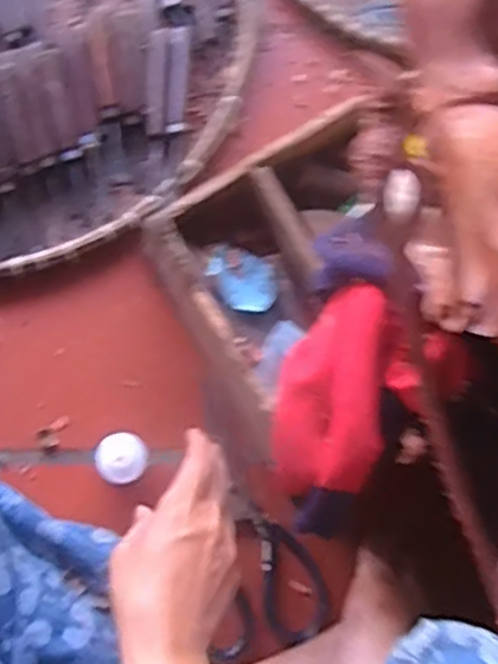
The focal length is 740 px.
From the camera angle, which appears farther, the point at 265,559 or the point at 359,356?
the point at 265,559

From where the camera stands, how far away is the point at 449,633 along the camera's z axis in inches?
18.28

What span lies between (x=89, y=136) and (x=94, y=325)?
16.7 cm

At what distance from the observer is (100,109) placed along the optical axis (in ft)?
2.073

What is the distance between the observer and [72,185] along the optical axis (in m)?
0.633

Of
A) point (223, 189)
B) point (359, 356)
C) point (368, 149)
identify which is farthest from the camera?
point (223, 189)

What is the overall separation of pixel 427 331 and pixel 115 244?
0.891 ft

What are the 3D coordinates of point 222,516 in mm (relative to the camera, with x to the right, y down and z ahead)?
(-21, 115, 505)

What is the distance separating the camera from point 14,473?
60.8cm

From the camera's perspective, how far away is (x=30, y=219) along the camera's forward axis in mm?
621

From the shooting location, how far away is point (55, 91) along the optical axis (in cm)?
62.3

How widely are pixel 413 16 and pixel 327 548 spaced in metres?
0.412

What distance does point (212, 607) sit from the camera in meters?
0.479

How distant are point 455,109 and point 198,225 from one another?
0.245m

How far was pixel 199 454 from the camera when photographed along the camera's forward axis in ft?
1.673

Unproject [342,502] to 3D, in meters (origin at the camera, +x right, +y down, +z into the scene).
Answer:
(0.059, 0.112, 0.552)

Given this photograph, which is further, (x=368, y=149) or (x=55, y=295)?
(x=55, y=295)

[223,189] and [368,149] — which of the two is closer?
[368,149]

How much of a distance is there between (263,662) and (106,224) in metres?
0.356

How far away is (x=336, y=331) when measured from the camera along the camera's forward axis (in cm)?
50.6

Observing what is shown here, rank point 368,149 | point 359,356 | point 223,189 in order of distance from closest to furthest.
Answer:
point 368,149
point 359,356
point 223,189

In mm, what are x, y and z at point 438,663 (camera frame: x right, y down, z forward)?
(96, 172, 456)

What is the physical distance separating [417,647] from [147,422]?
0.858ft
